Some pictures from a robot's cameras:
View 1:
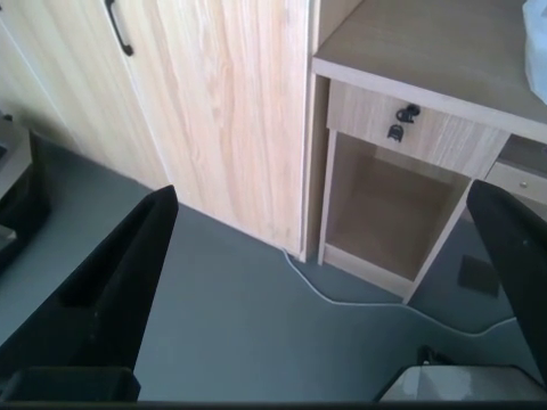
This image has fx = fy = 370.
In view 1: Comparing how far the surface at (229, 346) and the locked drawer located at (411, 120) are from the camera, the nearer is the locked drawer located at (411, 120).
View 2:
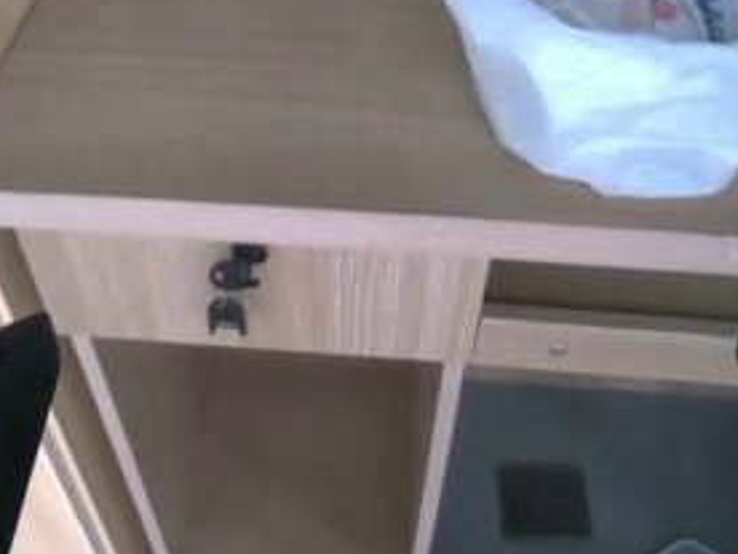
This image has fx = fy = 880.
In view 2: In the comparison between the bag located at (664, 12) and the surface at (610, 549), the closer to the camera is the bag located at (664, 12).
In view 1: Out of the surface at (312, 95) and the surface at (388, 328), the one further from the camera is the surface at (388, 328).
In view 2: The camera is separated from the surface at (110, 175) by 515 mm.
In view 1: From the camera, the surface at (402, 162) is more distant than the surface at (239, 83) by 442 mm.
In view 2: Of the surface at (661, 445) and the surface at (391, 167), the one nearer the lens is the surface at (391, 167).
